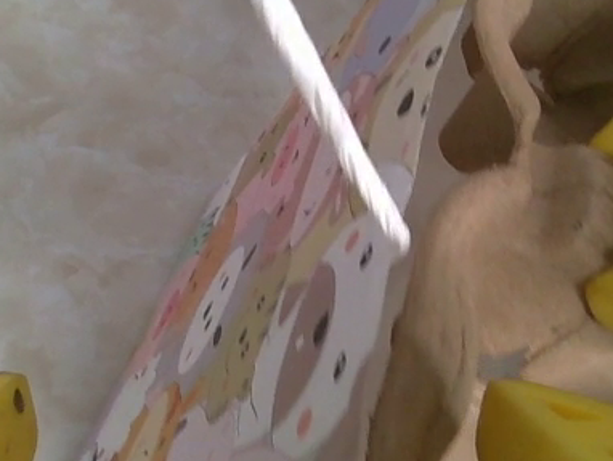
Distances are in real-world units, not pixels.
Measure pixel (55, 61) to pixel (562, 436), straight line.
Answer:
38.1 cm.
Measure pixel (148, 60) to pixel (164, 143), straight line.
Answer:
6.2 cm.
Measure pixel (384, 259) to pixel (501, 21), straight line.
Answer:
7.0 cm.
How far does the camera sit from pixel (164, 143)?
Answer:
39.7 cm.
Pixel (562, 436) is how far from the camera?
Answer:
7.7 cm.
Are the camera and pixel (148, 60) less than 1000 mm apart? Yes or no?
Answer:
Yes.
